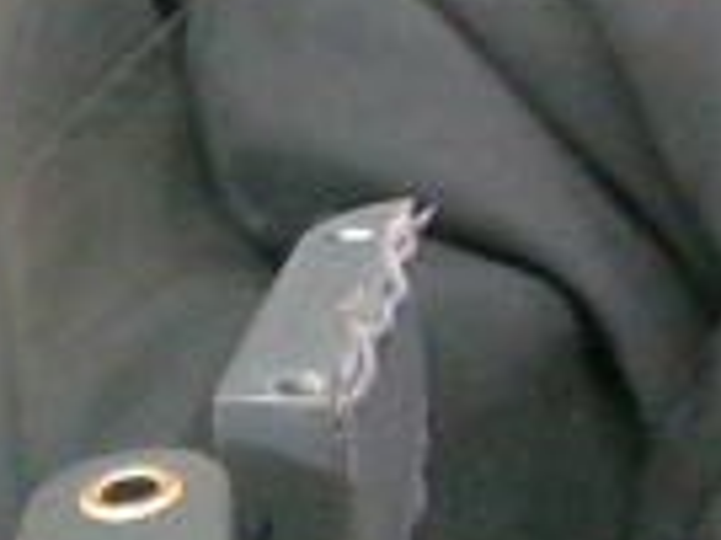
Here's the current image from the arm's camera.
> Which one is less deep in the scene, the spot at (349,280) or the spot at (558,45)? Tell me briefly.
It looks like the spot at (349,280) is nearer.
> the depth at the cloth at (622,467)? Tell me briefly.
Maybe 153 millimeters.
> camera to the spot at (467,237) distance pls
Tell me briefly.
Looks like 165 millimeters.
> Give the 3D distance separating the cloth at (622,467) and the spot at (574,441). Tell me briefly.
Straight line: 8 millimeters.
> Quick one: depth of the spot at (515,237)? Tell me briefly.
The spot at (515,237) sits about 162 millimeters away.
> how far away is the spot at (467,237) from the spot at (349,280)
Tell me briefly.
Somewhere around 69 millimeters.
